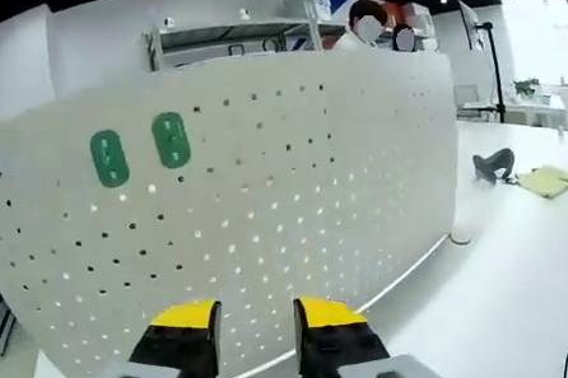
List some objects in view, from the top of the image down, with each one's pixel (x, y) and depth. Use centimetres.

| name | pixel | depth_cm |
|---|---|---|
| gray office chair | [468, 93] | 307.0 |
| green plastic plate | [168, 130] | 20.4 |
| green plastic plate | [110, 161] | 18.9 |

